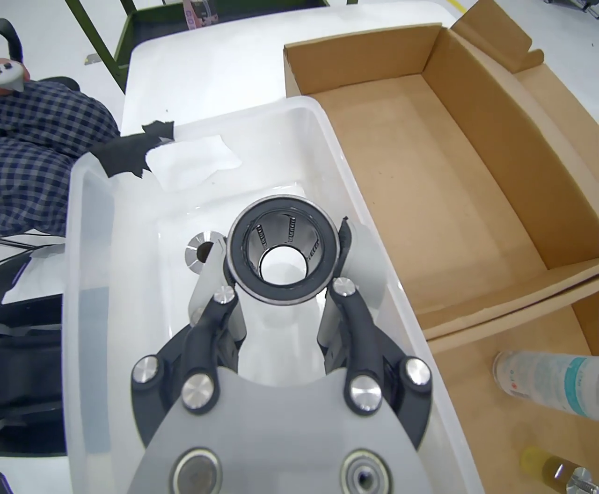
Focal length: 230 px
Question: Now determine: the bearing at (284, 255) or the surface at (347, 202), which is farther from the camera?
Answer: the bearing at (284, 255)

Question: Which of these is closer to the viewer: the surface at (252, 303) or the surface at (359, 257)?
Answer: the surface at (359, 257)

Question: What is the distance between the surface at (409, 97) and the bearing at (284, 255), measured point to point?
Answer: ~28.0 cm

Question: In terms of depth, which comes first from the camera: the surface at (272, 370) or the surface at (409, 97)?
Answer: the surface at (272, 370)

